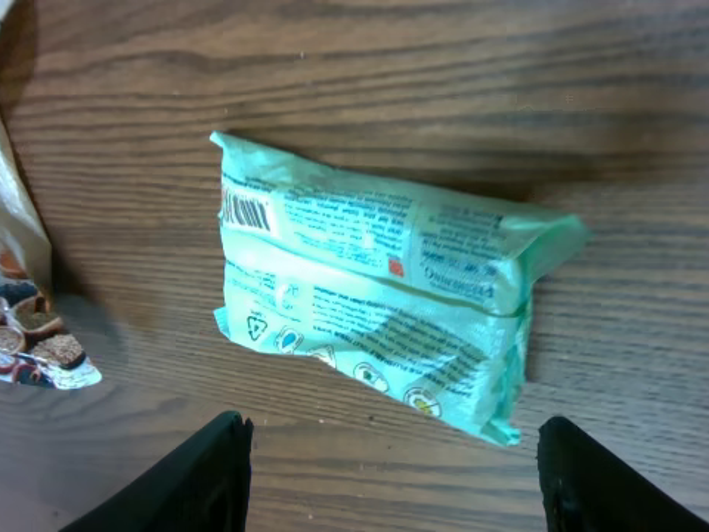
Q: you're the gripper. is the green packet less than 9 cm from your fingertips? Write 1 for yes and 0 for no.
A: 1
